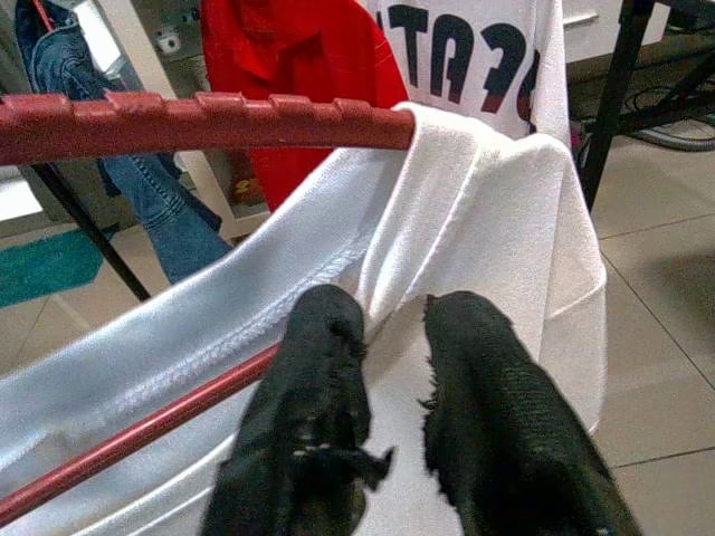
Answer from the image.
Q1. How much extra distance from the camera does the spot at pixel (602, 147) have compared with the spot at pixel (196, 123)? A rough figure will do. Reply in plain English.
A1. With the spot at pixel (196, 123) set to zero depth, the spot at pixel (602, 147) sits at 586mm.

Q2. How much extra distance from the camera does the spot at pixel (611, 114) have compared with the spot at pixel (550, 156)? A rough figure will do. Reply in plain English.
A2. With the spot at pixel (550, 156) set to zero depth, the spot at pixel (611, 114) sits at 523mm.

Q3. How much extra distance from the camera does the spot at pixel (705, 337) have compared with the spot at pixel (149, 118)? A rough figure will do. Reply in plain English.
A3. With the spot at pixel (149, 118) set to zero depth, the spot at pixel (705, 337) sits at 805mm.

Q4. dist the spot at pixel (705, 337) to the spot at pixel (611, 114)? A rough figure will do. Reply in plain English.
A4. A straight line from the spot at pixel (705, 337) to the spot at pixel (611, 114) would be 563mm long.

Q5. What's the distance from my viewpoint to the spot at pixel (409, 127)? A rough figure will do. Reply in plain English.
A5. The camera depth at the spot at pixel (409, 127) is 120mm.

